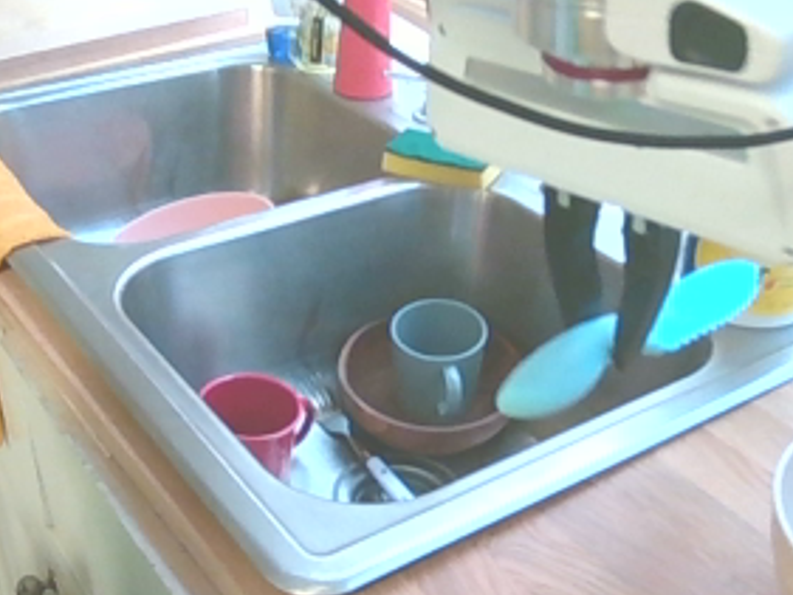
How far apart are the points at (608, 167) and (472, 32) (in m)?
0.09
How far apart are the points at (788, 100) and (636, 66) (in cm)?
6.5
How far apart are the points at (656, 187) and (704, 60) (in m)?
0.07
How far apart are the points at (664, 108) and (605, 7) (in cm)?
5.5
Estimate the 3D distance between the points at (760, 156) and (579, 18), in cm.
8.6
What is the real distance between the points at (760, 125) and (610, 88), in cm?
6.9
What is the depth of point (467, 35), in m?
0.50
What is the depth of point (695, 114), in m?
0.43
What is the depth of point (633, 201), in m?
0.48
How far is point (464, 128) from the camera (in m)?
0.53
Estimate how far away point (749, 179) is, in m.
0.43
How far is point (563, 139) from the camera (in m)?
0.49
